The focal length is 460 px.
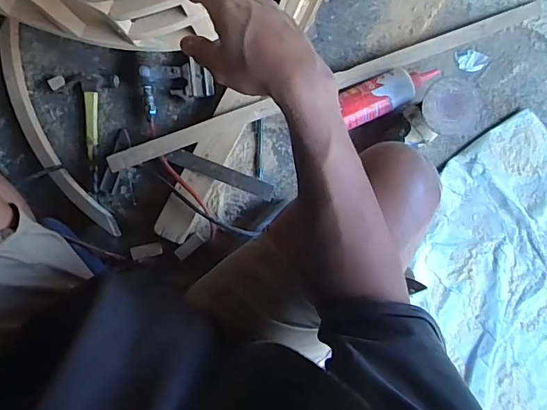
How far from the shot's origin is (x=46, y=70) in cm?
80.5

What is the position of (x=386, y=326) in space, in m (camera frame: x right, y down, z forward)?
(0.093, 0.100, 0.375)

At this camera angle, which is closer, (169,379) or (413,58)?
(169,379)

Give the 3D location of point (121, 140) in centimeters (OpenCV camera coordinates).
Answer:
(-27.0, -11.4, 81.3)

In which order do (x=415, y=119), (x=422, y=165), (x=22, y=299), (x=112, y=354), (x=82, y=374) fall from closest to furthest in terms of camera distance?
(x=82, y=374)
(x=112, y=354)
(x=422, y=165)
(x=22, y=299)
(x=415, y=119)

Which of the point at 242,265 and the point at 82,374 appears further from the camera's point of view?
the point at 242,265

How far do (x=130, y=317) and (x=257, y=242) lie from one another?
0.178 m

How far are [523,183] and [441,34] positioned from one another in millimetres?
324

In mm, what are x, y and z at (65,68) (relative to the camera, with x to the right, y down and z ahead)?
(-368, -242, 809)

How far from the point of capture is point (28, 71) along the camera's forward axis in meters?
0.795

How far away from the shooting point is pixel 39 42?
80.2 cm

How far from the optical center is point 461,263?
2.871ft

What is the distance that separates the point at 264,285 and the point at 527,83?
0.681 m

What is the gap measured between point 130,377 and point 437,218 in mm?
684

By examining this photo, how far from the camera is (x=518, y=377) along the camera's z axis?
0.902 m

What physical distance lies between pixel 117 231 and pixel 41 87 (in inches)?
11.21

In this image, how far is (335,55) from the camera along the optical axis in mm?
836

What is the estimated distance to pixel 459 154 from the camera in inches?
33.98

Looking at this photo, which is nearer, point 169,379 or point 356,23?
point 169,379

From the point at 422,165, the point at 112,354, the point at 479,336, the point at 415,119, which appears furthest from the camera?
the point at 479,336

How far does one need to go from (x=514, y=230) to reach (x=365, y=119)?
370 mm

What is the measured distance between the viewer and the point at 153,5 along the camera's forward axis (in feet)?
1.850

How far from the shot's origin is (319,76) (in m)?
0.368
